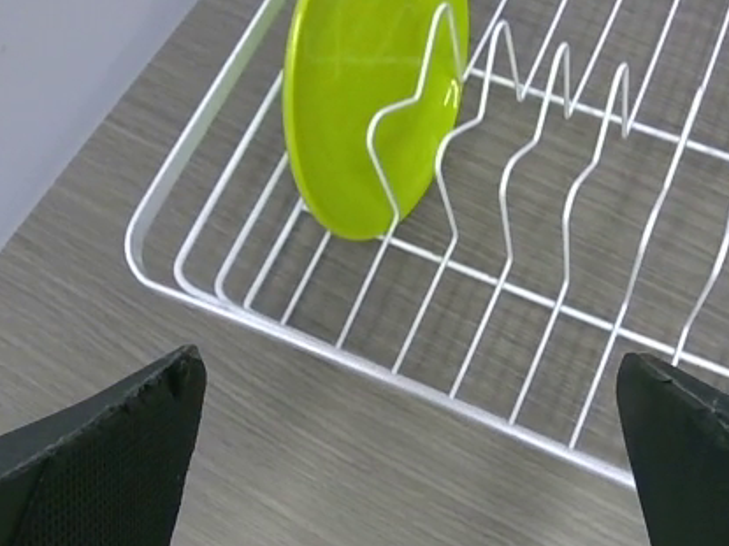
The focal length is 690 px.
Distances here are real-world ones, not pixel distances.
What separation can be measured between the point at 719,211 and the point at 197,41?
0.32m

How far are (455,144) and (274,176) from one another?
101 mm

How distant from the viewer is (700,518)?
10.3 cm

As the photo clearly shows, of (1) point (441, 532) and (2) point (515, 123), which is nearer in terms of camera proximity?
(1) point (441, 532)

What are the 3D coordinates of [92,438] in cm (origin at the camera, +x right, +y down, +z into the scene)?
(-3.8, 2.3, 10.1)

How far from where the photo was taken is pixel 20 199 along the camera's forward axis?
0.42 m

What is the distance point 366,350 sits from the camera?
35.0 cm

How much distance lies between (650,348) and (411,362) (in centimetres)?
11.9

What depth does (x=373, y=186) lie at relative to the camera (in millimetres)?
327

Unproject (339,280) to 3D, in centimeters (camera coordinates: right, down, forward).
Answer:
(-1.2, 0.4, 36.4)

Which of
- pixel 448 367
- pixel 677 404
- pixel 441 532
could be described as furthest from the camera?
pixel 448 367

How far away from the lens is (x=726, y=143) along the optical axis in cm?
36.0

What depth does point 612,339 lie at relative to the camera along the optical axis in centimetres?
33.1

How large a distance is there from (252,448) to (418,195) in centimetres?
15.3

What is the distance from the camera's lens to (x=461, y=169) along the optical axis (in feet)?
1.23

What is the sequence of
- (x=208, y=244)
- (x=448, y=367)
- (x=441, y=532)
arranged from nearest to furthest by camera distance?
(x=441, y=532) < (x=448, y=367) < (x=208, y=244)

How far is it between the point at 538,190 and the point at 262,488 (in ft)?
0.68

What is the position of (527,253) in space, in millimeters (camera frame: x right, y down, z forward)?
(85, -10, 354)

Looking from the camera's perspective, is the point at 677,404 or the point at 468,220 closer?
the point at 677,404

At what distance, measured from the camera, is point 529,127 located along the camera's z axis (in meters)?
0.38

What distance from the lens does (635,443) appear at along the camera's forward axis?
13.4 cm

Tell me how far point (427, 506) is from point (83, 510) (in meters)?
0.25

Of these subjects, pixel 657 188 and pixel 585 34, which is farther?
pixel 585 34
